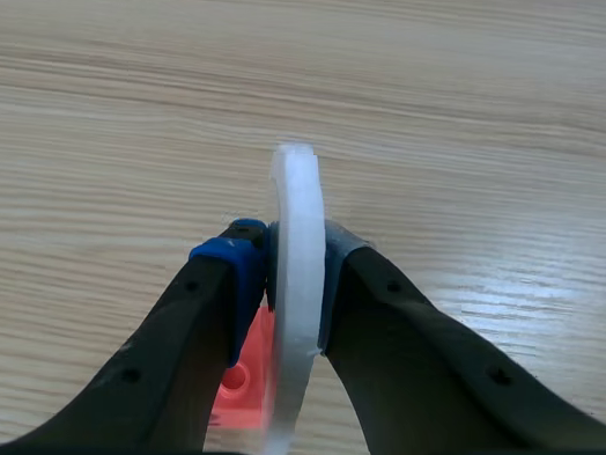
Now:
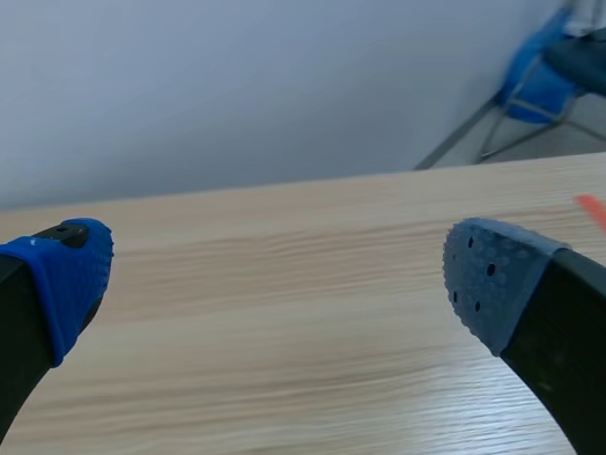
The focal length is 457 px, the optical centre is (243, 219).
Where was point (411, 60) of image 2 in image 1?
out of view
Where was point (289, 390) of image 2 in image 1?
[348, 106]
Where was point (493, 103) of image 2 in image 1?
out of view
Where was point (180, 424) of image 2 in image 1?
[194, 109]
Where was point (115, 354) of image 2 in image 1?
[123, 22]
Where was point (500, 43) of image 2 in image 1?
out of view
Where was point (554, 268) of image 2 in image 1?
on the gripper
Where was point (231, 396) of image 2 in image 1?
[268, 95]
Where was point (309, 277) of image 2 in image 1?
out of view
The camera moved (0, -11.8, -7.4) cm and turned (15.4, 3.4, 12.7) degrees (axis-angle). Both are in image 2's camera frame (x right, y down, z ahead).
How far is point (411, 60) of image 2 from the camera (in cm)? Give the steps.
In image 1: out of view, so can't triangulate
Depth by eye ≈ 107.0 cm
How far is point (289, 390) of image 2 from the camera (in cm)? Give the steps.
In image 1: (348, 106)
Lens distortion: small
With the camera's turn undone = (348, 106) rotated by (-15.4, -3.4, -12.7) degrees = (304, 214)
Parallax in y = 214 - 390 = -176 px
Pixels from centre = 214 - 219 = -5 px
Depth = (focal length × move down - pixels from centre × move ahead) / parallax = (457 × (-11.8) - (-5) × (-7.4)) / (-176) = (-5392.6 - 37) / (-176) = -5429.6 / (-176) = 30.9 cm
